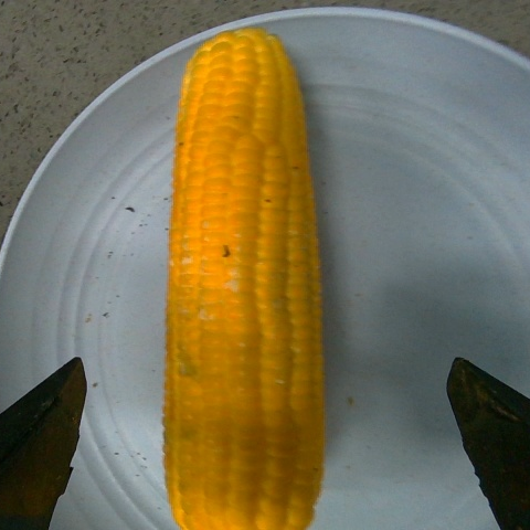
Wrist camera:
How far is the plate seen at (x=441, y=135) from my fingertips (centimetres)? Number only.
10.9
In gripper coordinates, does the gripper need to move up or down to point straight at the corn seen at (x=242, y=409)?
down
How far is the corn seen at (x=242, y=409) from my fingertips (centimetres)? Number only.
2.1
